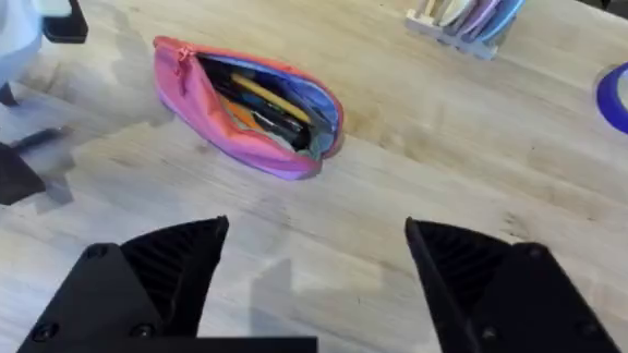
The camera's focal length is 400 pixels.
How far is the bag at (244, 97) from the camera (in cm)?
41.6
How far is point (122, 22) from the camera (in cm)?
50.3
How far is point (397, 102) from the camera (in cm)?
50.6
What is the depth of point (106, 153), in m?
0.463
